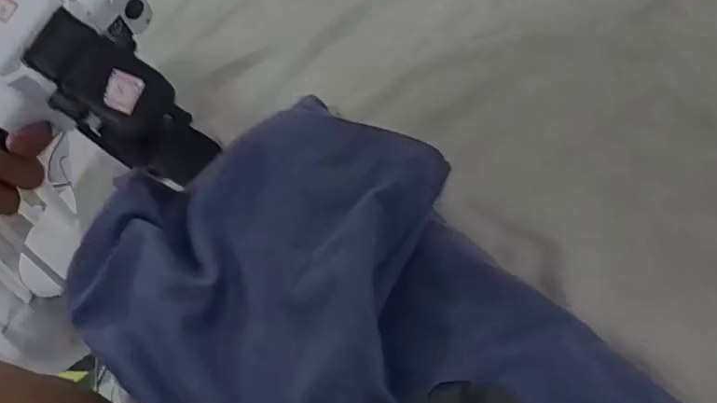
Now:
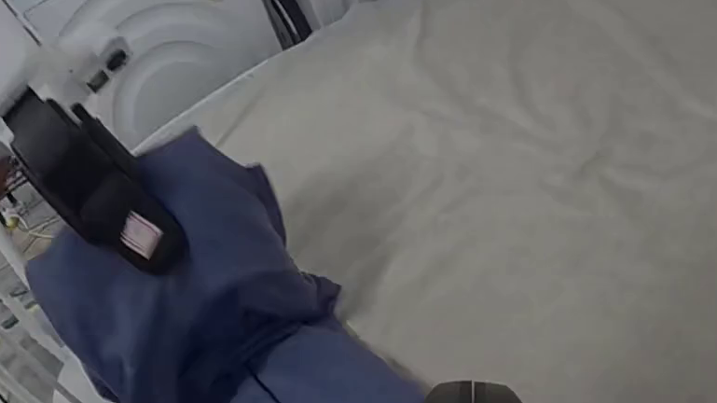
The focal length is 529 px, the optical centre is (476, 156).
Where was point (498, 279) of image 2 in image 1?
[544, 116]
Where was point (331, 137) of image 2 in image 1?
out of view
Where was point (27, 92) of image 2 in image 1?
moved
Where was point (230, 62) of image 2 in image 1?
out of view
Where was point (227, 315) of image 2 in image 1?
moved
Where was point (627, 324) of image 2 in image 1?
[707, 182]
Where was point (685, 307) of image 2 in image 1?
out of view
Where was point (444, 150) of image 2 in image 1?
out of view
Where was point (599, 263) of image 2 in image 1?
[667, 111]
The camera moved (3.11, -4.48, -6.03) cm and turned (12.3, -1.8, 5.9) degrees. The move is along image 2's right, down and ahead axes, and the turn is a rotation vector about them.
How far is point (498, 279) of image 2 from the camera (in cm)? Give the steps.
In image 1: (544, 116)
Lens distortion: small
With the camera's turn undone = (544, 116) rotated by (-12.3, 1.8, -5.9) degrees = (563, 222)
Shift in x = 563 - 498 = 65 px
Pixels from centre = 563 - 476 = 87 px
Depth = (focal length * move right - pixels from centre * move ahead) / shift = (529 * 3.11 - 87 * (-6.03)) / 65 = (1645.19 - (-524.61)) / 65 = 2169.8 / 65 = 33.4 cm
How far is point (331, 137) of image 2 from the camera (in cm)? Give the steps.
In image 1: out of view, so can't triangulate
Estimated depth ~ 58.3 cm
